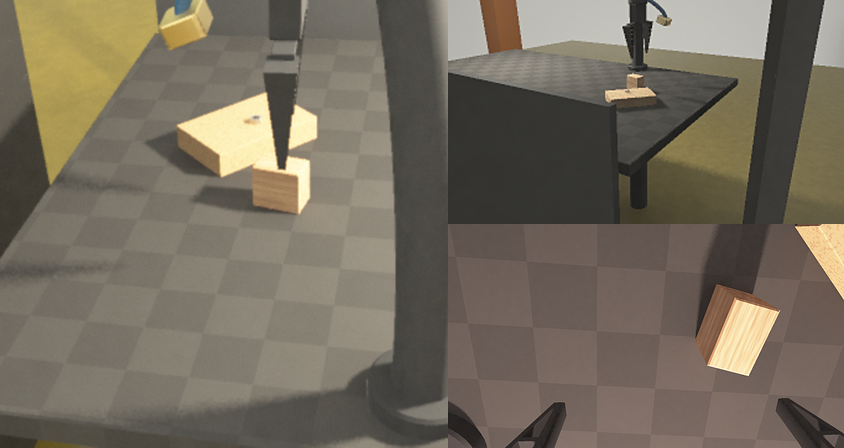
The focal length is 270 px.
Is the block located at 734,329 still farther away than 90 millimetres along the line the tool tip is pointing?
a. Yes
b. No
b

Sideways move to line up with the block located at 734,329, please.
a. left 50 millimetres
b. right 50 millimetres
b

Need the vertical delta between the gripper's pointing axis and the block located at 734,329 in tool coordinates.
up 18 millimetres

